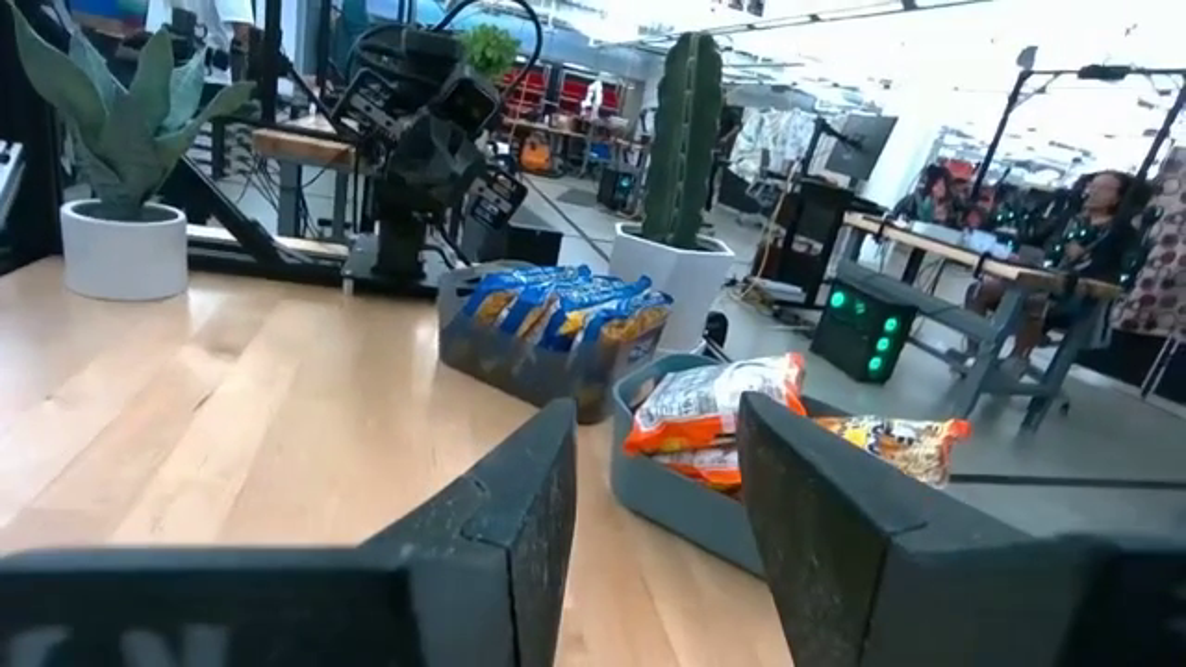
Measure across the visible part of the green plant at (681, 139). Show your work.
Real size ≈ 6.5 cm
Edges: (654, 136), (714, 144)
Apparent size = √((714 - 654)² + (144 - 136)²) = 61 px
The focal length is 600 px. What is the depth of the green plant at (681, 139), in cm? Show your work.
Depth = focal length × real size / apparent size = 600 × 6.5 / 61 = 63.9 cm
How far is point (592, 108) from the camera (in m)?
4.91
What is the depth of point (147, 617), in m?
0.04
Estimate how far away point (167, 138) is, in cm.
54.9
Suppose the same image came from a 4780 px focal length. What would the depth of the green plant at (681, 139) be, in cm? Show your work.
Depth = focal length × real size / apparent size = 4780 × 6.5 / 61 = 509.3 cm
